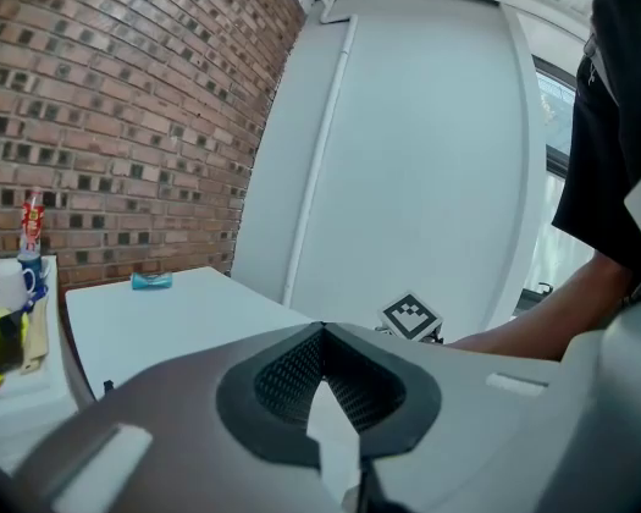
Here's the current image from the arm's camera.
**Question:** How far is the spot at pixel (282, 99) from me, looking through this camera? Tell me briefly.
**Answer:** The depth is 0.813 metres.

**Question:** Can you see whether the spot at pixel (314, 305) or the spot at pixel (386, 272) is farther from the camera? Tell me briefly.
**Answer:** That would be the spot at pixel (314, 305).

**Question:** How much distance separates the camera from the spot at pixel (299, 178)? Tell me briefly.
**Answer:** The depth is 0.841 metres.

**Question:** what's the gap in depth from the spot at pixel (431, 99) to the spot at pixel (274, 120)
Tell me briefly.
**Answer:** About 0.287 metres.

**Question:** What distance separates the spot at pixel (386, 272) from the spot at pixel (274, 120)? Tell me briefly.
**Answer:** I'd say 0.991 metres.

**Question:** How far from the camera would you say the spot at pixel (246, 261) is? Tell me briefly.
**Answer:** Depth: 1.023 metres.

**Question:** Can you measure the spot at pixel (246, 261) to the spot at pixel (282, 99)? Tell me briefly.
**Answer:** Looks like 0.961 metres.

